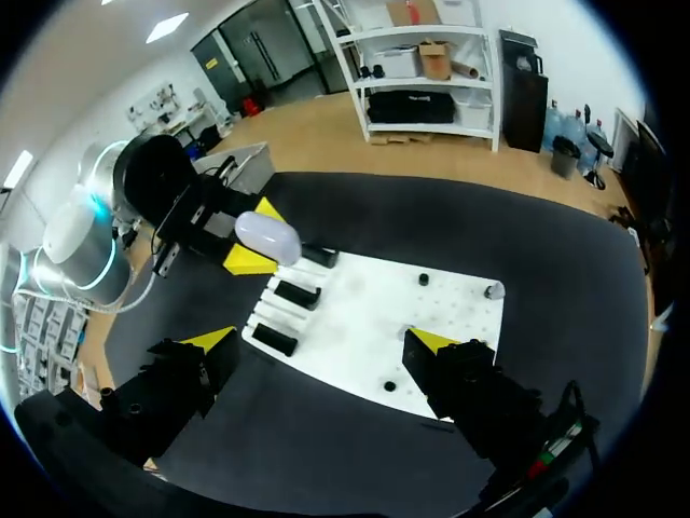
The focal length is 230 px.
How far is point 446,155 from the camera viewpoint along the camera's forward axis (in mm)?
1459

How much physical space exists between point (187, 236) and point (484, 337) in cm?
30.4

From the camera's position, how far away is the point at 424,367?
0.08 meters

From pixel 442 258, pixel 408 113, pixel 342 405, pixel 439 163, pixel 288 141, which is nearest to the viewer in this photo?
pixel 342 405

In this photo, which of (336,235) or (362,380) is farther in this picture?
(336,235)

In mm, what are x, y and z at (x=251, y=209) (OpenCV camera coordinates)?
(-67, -36, 188)

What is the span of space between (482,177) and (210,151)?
4.01m

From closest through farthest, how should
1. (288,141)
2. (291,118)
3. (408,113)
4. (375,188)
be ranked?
(375,188) → (408,113) → (288,141) → (291,118)

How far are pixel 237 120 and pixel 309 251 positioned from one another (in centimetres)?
510.6

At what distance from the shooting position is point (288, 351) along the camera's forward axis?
0.23 meters

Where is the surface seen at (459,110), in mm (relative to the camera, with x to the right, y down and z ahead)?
(970, -1057, 1259)

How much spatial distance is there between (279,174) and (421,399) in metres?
0.50

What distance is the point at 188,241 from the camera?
6.86 inches

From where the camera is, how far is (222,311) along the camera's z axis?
1.054 feet

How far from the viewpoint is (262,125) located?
10.473 feet

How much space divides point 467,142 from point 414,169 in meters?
0.62

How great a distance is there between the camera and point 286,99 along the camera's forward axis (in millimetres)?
3492

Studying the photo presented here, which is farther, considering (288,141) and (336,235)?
(288,141)

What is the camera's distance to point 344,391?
0.21 m

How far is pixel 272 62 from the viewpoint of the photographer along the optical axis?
2.85m

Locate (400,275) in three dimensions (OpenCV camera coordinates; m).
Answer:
(0.083, 0.028, 0.258)

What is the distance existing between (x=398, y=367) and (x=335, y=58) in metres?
3.96

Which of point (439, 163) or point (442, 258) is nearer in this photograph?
point (442, 258)
